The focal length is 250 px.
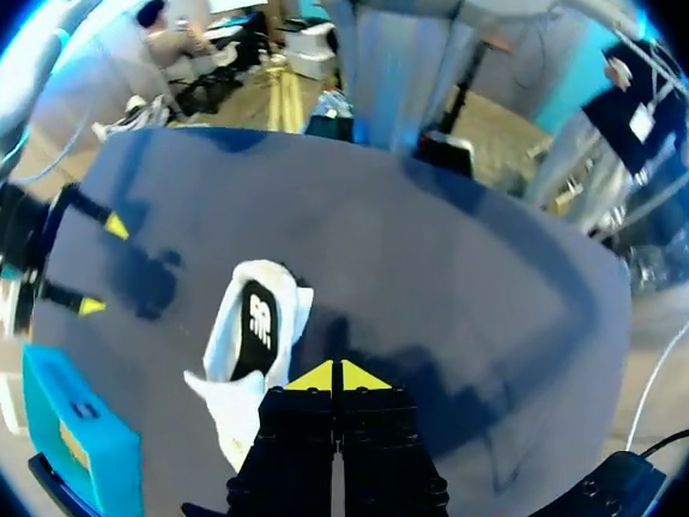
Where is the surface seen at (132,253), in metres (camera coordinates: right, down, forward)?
(-0.417, -0.013, 0.370)

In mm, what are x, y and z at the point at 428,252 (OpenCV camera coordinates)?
(126, -9, 367)

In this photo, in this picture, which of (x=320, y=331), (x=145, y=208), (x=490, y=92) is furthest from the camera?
(x=490, y=92)

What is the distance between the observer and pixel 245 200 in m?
0.398

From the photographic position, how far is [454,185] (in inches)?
16.01

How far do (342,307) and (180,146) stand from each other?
50.9cm

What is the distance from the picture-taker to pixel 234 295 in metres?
0.263

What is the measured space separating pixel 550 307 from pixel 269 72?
8.102ft

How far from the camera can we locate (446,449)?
0.270m

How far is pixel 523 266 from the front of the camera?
14.12 inches

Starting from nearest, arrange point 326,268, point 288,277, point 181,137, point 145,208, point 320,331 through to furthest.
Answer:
1. point 288,277
2. point 320,331
3. point 326,268
4. point 145,208
5. point 181,137

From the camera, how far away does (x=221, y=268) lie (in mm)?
360

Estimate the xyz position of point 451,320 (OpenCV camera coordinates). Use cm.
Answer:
(15.3, 8.8, 33.3)

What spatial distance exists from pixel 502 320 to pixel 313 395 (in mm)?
363

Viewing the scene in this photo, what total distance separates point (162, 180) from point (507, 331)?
0.712 metres

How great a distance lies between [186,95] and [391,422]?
2445mm

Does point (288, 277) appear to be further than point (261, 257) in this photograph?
No

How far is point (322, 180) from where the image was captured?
409 mm

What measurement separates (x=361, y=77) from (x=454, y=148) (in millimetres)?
575

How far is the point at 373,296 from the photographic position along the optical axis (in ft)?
1.135

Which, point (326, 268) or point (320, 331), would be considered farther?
point (326, 268)

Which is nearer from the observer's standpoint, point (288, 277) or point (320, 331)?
point (288, 277)

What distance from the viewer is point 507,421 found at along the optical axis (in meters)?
0.276
